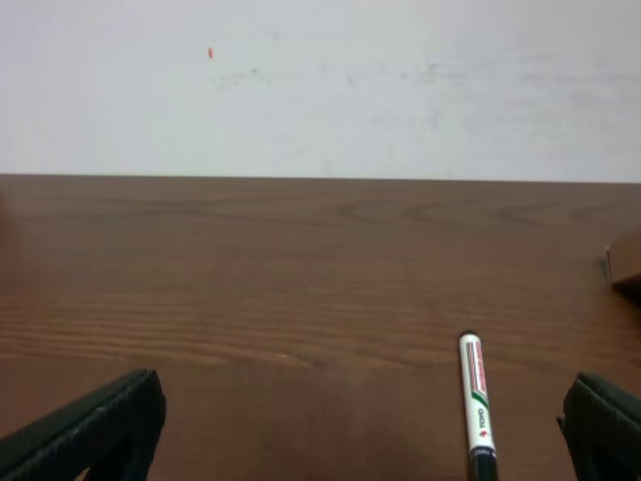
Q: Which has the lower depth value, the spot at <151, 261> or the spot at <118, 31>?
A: The spot at <151, 261>.
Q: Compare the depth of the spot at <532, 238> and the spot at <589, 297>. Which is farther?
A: The spot at <532, 238>.
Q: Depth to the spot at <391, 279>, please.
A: About 41.2 cm.
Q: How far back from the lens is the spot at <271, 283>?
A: About 41.7 cm.
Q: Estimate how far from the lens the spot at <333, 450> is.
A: About 26.5 cm.
